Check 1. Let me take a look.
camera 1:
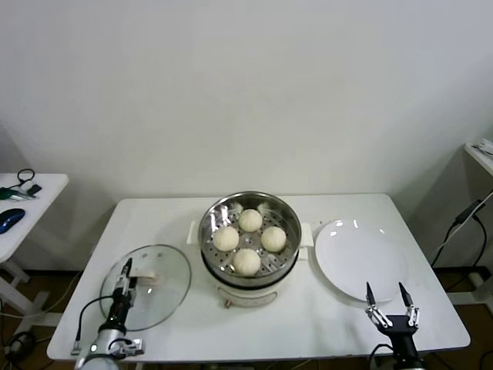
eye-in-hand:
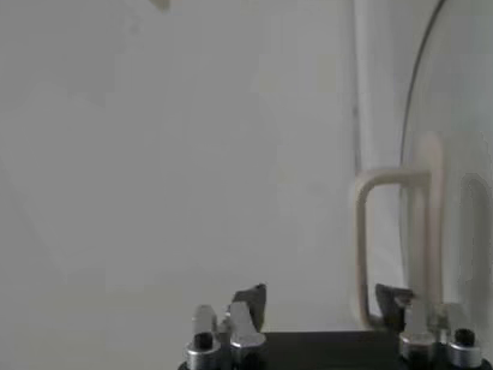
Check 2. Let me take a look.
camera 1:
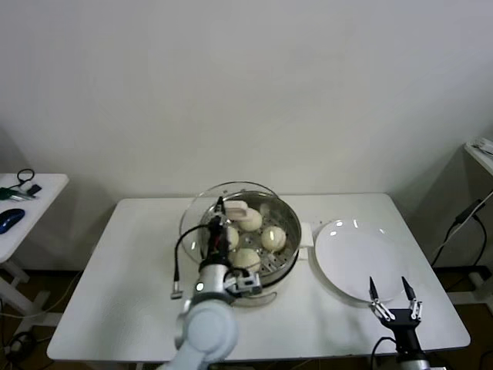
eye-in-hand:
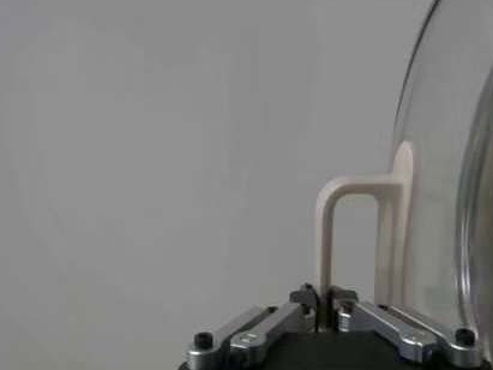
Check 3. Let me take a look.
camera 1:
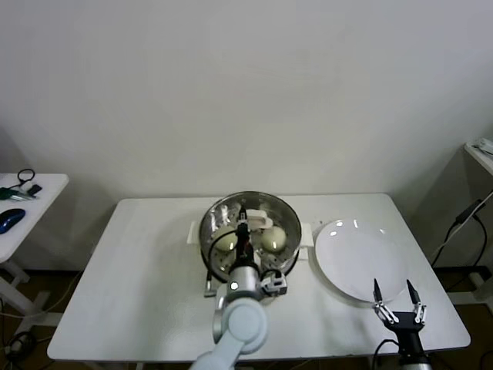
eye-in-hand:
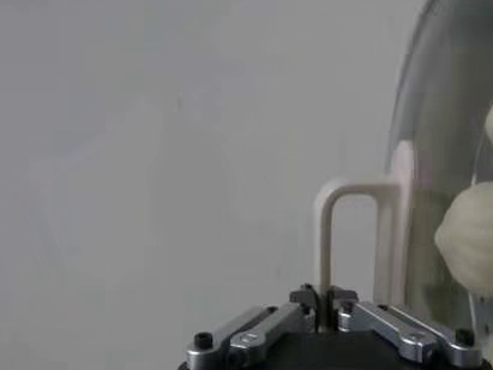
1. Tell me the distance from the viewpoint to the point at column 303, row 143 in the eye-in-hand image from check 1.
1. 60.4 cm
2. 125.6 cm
1. 60.4 cm
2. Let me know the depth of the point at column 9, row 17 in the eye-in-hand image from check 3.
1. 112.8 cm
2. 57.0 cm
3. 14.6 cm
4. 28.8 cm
2. 57.0 cm
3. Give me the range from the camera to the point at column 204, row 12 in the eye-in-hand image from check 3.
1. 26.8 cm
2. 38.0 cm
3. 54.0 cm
3. 54.0 cm
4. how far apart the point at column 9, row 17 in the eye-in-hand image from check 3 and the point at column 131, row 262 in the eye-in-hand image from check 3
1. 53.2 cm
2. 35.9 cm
2. 35.9 cm
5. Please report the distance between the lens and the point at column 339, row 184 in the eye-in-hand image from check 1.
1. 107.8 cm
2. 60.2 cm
2. 60.2 cm
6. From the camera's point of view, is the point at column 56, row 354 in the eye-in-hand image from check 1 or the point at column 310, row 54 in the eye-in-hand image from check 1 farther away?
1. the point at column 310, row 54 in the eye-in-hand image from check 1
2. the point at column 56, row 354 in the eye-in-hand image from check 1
2. the point at column 56, row 354 in the eye-in-hand image from check 1
